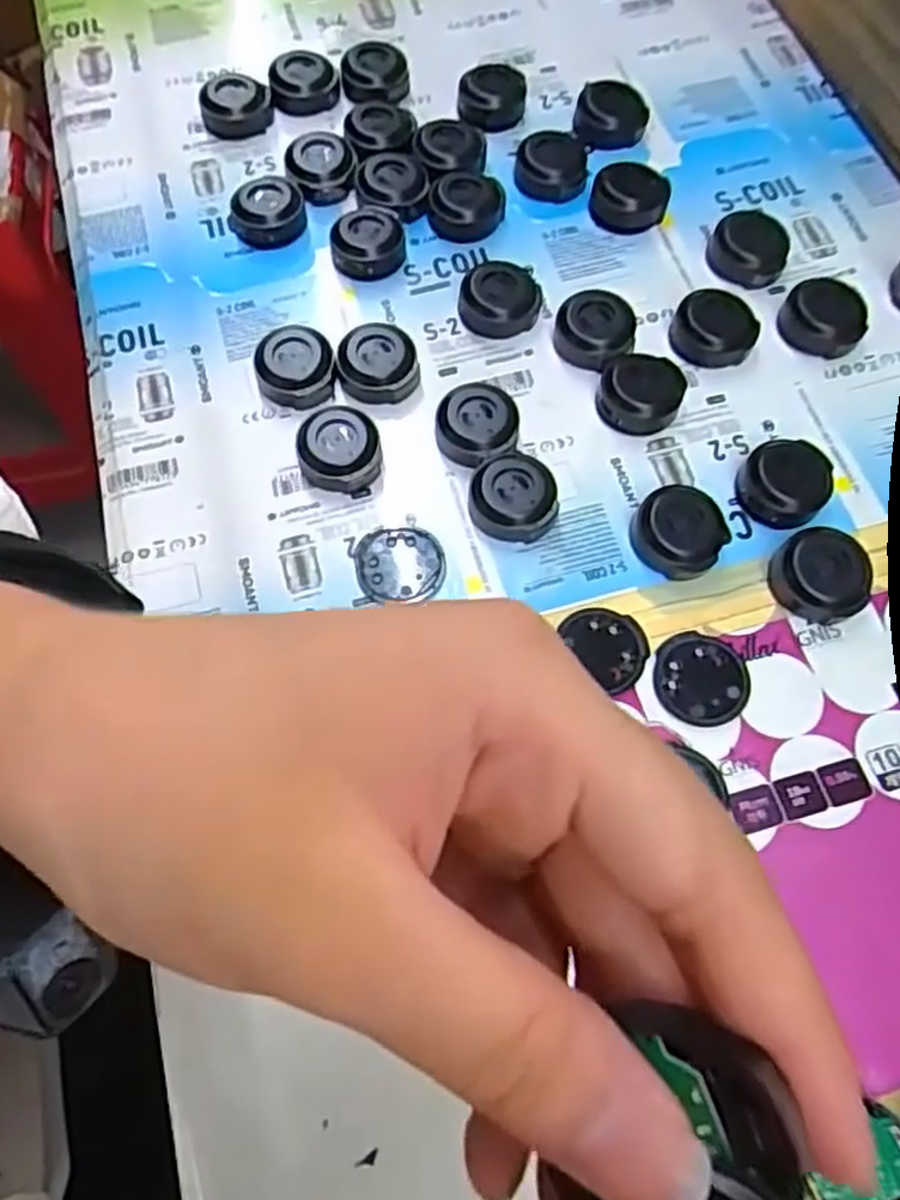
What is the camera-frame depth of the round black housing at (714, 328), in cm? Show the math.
Edge pixels: (668, 328), (760, 328)
True size across the view ≈ 3.5 cm
Apparent size = 760 - 668 = 92 px
Focal length ≈ 810 px
Distance from the camera = focal length × true size / apparent size = 810 × 3.5 / 92 = 30.8 cm
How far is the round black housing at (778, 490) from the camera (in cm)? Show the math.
Edge pixels: (734, 484), (834, 484)
True size across the view ≈ 3.4 cm
Apparent size = 834 - 734 = 100 px
Distance from the camera = focal length × true size / apparent size = 810 × 3.4 / 100 = 27.5 cm
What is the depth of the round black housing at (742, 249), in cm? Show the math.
Edge pixels: (705, 249), (790, 249)
True size across the view ≈ 3.3 cm
Apparent size = 790 - 705 = 85 px
Distance from the camera = focal length × true size / apparent size = 810 × 3.3 / 85 = 31.4 cm
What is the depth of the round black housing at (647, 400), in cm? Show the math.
Edge pixels: (595, 392), (686, 392)
True size across the view ≈ 3.3 cm
Apparent size = 686 - 595 = 91 px
Distance from the camera = focal length × true size / apparent size = 810 × 3.3 / 91 = 29.4 cm
